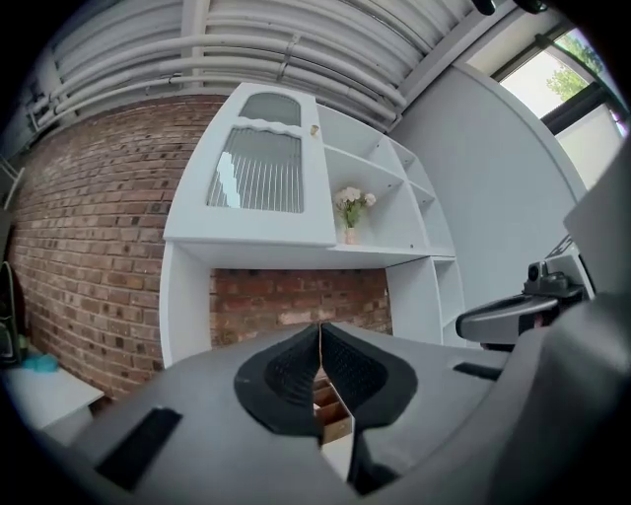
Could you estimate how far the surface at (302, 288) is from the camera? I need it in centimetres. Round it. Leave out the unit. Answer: 56
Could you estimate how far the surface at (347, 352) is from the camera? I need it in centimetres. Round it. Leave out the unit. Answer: 8
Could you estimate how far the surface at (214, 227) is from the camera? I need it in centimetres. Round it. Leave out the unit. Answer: 21
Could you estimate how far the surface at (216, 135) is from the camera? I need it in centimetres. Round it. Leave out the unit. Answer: 25
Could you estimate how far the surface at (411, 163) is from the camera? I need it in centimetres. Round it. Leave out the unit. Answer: 76
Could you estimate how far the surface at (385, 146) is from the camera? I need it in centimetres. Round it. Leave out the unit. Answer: 61
